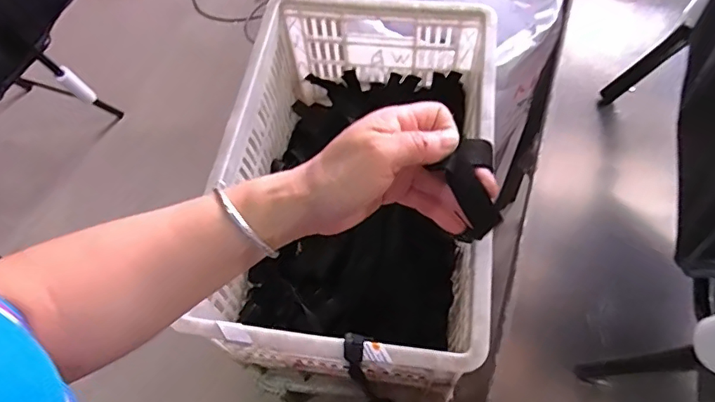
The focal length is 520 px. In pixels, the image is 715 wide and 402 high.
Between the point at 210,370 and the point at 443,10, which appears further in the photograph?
the point at 210,370

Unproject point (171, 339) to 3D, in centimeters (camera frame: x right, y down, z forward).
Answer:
(-40.3, 30.0, 113.3)

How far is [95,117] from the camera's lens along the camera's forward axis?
130.8 cm

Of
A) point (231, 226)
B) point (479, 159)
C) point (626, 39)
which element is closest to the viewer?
point (231, 226)

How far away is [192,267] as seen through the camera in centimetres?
32.4

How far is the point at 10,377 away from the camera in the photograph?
0.23 metres

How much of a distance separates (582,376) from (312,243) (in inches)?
12.90

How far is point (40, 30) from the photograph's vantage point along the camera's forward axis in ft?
3.33

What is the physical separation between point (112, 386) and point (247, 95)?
0.78 metres

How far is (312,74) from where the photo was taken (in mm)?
766

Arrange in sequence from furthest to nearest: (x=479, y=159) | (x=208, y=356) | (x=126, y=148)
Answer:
1. (x=126, y=148)
2. (x=208, y=356)
3. (x=479, y=159)

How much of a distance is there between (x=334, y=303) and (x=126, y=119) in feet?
3.14

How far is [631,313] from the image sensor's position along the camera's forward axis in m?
0.55

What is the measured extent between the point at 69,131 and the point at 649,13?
50.09 inches

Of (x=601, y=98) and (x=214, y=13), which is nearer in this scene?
(x=601, y=98)

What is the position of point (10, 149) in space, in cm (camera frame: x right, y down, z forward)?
(-83.7, -12.5, 125.3)

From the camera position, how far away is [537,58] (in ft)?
2.59

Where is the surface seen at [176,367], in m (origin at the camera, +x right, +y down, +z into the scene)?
(-0.393, 0.361, 1.141)

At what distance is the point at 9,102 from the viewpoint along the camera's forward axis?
1.27 metres

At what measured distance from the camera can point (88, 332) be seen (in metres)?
0.31

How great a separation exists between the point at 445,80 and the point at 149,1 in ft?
3.43

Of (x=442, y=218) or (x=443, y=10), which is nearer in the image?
(x=442, y=218)

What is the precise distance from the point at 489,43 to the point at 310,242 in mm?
324
